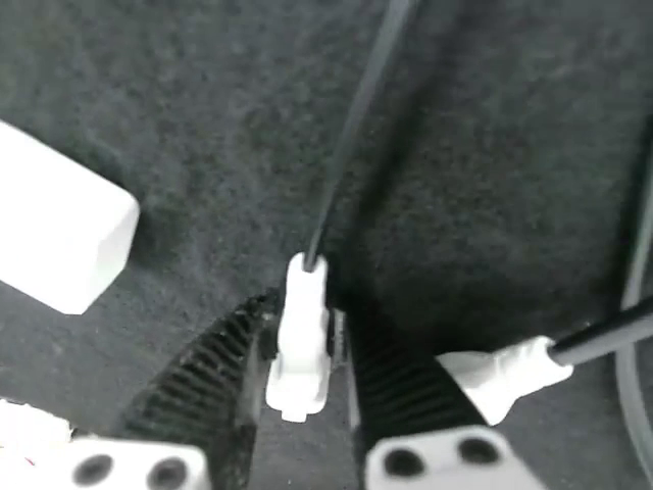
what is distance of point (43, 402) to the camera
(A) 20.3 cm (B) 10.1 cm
(A) 20.3 cm
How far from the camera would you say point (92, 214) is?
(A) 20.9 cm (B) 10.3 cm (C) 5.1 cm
(B) 10.3 cm
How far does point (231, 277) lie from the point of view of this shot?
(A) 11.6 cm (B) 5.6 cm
(A) 11.6 cm
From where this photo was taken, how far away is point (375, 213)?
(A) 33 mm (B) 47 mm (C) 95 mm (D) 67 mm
(C) 95 mm
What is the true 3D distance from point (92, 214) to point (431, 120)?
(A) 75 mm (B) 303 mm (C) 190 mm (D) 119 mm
(A) 75 mm
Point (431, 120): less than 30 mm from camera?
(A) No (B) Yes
(A) No
